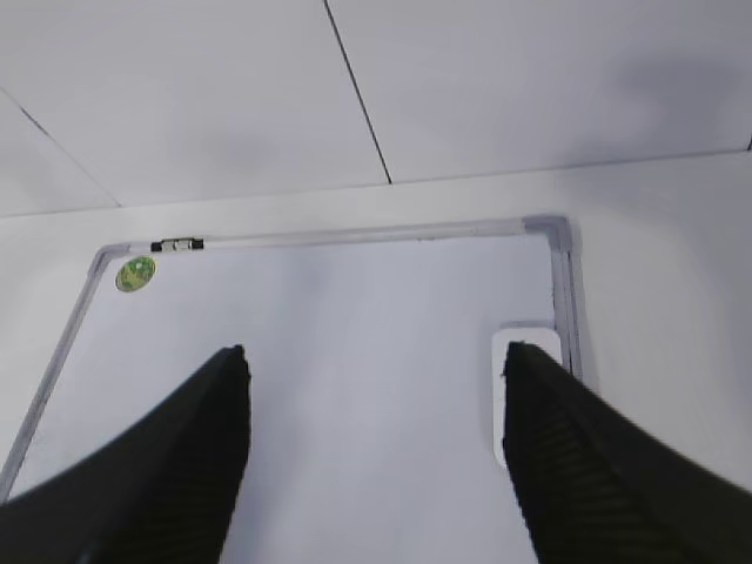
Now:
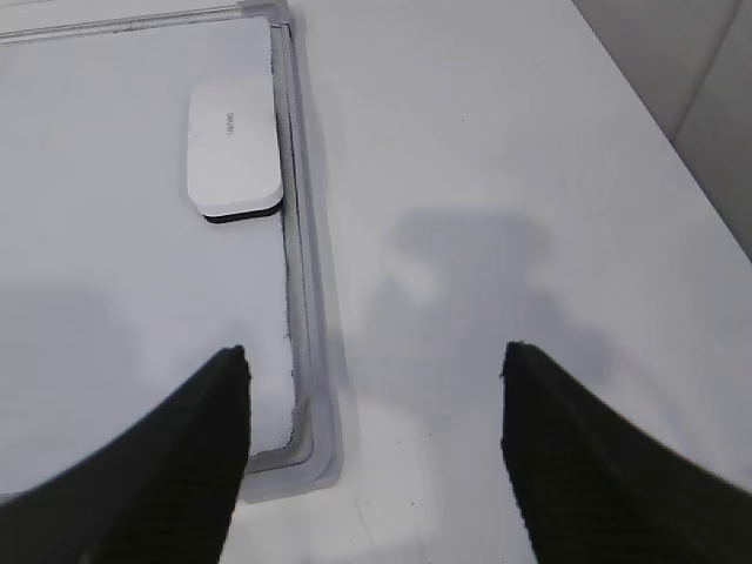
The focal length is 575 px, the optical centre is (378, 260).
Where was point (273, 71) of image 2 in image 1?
[554, 305]
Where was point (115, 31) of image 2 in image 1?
[419, 239]
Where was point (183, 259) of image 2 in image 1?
[485, 508]
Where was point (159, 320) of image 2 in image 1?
out of view
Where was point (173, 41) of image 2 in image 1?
[466, 258]
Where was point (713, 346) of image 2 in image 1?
out of view
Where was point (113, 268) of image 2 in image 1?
[433, 504]
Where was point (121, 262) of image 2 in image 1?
[439, 500]
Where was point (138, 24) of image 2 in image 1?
[436, 232]
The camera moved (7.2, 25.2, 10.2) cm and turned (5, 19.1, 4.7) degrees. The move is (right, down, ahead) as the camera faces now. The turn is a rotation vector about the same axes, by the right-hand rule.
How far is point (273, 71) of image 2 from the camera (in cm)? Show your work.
Match in image 1: (554, 305)
Lens distortion: small
Without the rotation = (554, 305) rotated by (-5, -19.1, -4.7) degrees = (363, 347)
Disparity in y = 347 - 71 = 276 px
Pixels from centre = 347 - 260 = 87 px
Depth = (focal length * move down - pixels from centre * move ahead) / disparity = (575 * 25.2 - 87 * 10.2) / 276 = (14490 - 887.4) / 276 = 13602.6 / 276 = 49.3 cm
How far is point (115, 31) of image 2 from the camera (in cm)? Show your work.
Match in image 1: (419, 239)
Lens distortion: small
Without the rotation = (419, 239) rotated by (-5, -19.1, -4.7) degrees = (224, 294)
Disparity in y = 294 - 31 = 263 px
Pixels from centre = 294 - 260 = 34 px
Depth = (focal length * move down - pixels from centre * move ahead) / disparity = (575 * 25.2 - 34 * 10.2) / 263 = (14490 - 346.8) / 263 = 14143.2 / 263 = 53.8 cm
